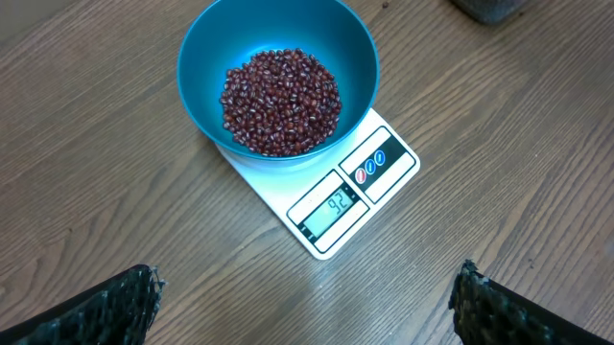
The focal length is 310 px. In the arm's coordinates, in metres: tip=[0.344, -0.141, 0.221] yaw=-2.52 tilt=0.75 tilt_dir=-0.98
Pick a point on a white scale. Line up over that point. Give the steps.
White scale: pixel (324, 191)
Going straight down, the gripper lands at: (300, 272)
Gap right in the picture ~ 0.024 m
Gap up in the picture ~ 0.078 m
Picture right, in the arm's axes = (cos(yaw), sin(yaw)) = (cos(-2.52), sin(-2.52)) = (-0.813, -0.582)
Picture up, in the arm's axes = (-sin(yaw), cos(yaw)) = (0.582, -0.813)
Move = gap right * picture right + gap up * picture up = 0.024 * (-0.813, -0.582) + 0.078 * (0.582, -0.813) = (0.026, -0.077) m
Target = tip + move = (0.344, -0.141) + (0.026, -0.077) = (0.370, -0.218) m
Length of the move = sqrt(0.026**2 + (-0.077)**2) = 0.081 m
Lined up before moving (within 0.02 m)? 0.081 >= 0.02, so no
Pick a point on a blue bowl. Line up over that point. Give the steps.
Blue bowl: pixel (242, 28)
Going straight down, the gripper lands at: (300, 272)
Gap right in the picture ~ -0.060 m
Gap up in the picture ~ 0.226 m
Picture right, in the arm's axes = (cos(yaw), sin(yaw)) = (cos(-2.52), sin(-2.52)) = (-0.813, -0.582)
Picture up, in the arm's axes = (-sin(yaw), cos(yaw)) = (0.582, -0.813)
Move = gap right * picture right + gap up * picture up = -0.060 * (-0.813, -0.582) + 0.226 * (0.582, -0.813) = (0.180, -0.149) m
Target = tip + move = (0.344, -0.141) + (0.180, -0.149) = (0.524, -0.290) m
Length of the move = sqrt(0.180**2 + (-0.149)**2) = 0.234 m
Lined up before moving (within 0.02 m)? 0.234 >= 0.02, so no
